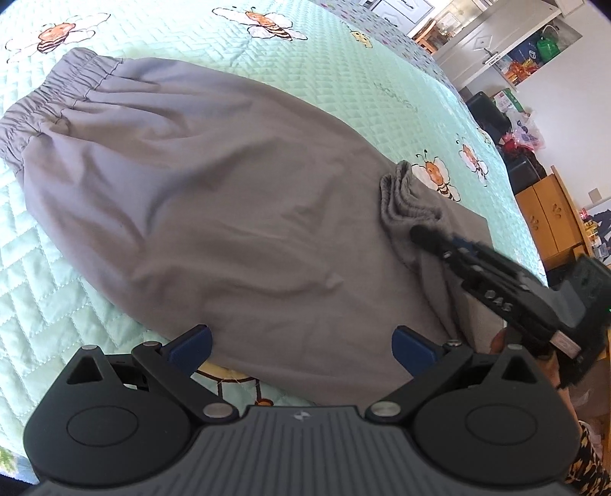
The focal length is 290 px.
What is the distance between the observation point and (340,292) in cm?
20.3

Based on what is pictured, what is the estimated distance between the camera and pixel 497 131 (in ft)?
4.82

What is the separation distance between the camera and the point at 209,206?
6.55 inches

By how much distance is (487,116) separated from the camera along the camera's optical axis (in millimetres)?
1431

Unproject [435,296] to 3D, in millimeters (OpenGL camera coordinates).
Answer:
(124, -34, -241)

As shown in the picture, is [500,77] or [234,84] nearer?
[234,84]

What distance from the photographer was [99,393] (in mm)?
57

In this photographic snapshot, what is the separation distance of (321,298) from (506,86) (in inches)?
112.31

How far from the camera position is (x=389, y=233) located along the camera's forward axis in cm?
25.4

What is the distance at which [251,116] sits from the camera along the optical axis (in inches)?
8.39

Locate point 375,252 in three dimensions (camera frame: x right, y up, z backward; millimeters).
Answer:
(65, 7, -241)

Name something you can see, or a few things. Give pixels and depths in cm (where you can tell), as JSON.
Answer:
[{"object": "bee-print quilt", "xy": [343, 73], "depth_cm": 39.5}, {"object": "gathered waistband", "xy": [57, 99]}, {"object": "grey trousers", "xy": [213, 198], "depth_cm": 17.0}]

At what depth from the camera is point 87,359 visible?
0.07m

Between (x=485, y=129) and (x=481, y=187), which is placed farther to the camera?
(x=485, y=129)

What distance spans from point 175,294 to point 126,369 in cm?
6.4

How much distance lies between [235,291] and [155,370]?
0.09 m

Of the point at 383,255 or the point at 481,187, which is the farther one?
the point at 481,187

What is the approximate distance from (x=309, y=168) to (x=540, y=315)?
21.0 cm
